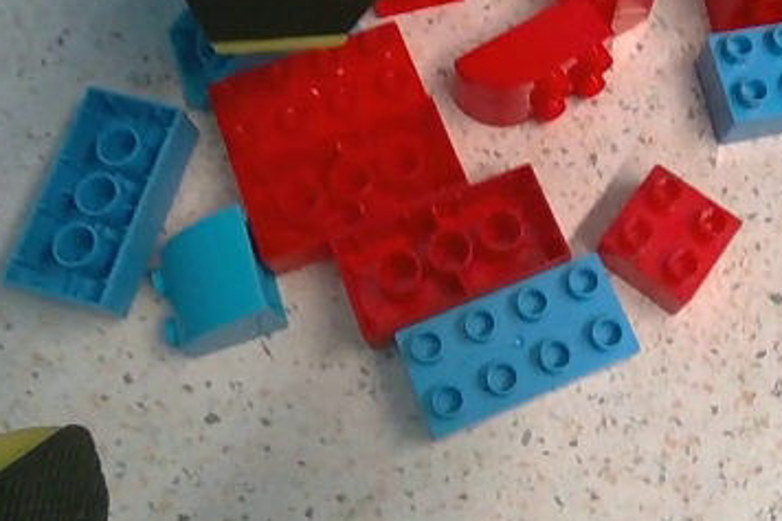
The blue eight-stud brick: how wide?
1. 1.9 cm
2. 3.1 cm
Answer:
2
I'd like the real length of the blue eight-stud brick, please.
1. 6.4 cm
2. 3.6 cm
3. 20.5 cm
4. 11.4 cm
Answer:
1
